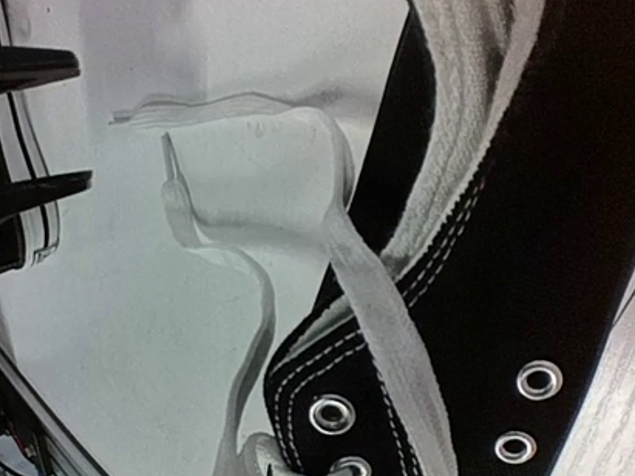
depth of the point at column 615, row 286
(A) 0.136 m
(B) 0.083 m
(B) 0.083 m
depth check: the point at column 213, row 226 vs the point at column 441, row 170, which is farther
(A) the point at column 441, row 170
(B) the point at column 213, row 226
(B) the point at column 213, row 226
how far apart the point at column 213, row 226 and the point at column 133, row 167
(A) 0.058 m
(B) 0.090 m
(A) 0.058 m
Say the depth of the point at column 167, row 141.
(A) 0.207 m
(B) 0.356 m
(A) 0.207 m
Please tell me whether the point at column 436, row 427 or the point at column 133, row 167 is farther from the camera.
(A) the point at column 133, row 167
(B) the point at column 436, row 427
(A) the point at column 133, row 167
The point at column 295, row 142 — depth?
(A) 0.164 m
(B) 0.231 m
(A) 0.164 m
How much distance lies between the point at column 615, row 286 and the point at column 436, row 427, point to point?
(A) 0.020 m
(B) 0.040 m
(B) 0.040 m
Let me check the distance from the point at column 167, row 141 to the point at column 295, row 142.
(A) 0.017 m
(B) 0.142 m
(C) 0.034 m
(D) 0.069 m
(D) 0.069 m
